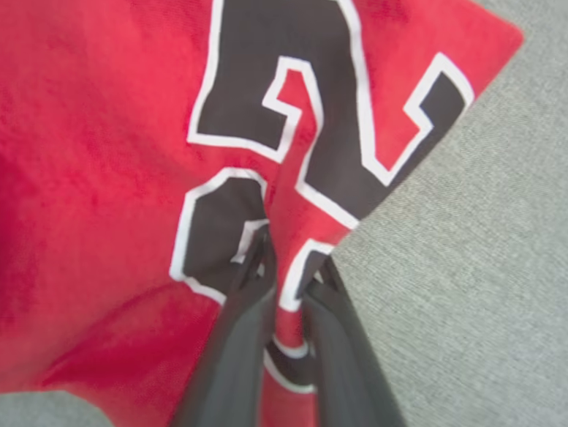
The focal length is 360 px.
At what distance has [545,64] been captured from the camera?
0.177m

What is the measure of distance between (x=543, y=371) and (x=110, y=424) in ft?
0.626

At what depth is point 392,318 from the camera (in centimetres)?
15.5

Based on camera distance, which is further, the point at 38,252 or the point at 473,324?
the point at 473,324

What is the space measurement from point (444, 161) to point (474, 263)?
47 mm

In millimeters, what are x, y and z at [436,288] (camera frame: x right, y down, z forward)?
(66, 33, 159)

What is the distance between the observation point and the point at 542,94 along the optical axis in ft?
0.575

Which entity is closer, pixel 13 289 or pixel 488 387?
pixel 13 289

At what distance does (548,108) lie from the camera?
176 millimetres

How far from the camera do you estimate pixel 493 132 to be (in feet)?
0.549

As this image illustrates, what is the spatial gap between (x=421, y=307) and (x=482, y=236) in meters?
0.043

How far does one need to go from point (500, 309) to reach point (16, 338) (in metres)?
0.190

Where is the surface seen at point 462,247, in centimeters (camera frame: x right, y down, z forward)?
(7.9, 1.5, 16.2)

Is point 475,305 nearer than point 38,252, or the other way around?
point 38,252

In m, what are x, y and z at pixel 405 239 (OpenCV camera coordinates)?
(0.052, 0.011, 0.156)

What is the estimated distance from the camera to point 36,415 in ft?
0.450

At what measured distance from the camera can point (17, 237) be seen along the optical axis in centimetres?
11.2

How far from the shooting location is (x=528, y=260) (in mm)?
169

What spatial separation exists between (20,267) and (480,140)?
0.624ft

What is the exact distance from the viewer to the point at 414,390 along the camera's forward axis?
15.7cm

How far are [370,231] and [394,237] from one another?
0.011 meters
